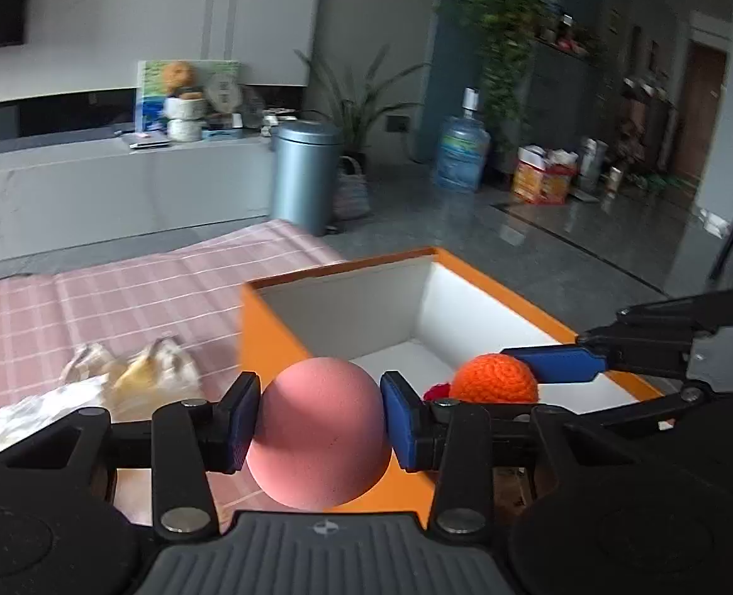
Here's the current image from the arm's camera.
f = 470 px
Which of the point at [328, 261] and the point at [468, 83] is at the greater distance from the camera? The point at [468, 83], it's more distant.
Kindly provide the distance between the point at [151, 235] and the point at [41, 25]. [m] ~0.89 metres
Is the point at [628, 206] less than 6 metres away from where the picture was taken? True or false? True
